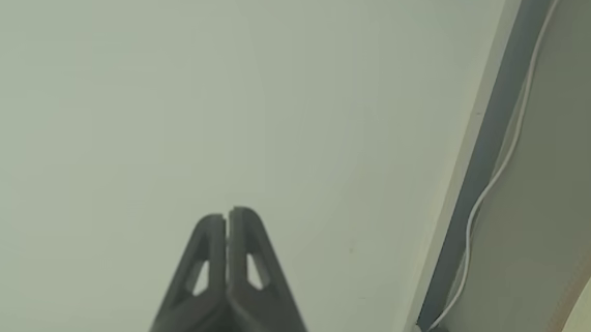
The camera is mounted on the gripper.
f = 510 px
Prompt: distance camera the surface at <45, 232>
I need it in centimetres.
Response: 75.3 cm.

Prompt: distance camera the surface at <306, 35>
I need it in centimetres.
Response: 71.7 cm.

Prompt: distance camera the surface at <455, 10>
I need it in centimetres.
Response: 75.5 cm.

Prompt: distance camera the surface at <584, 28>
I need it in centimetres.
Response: 70.3 cm.

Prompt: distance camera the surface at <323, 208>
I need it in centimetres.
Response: 85.4 cm.

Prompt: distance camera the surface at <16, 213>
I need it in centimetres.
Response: 72.6 cm.

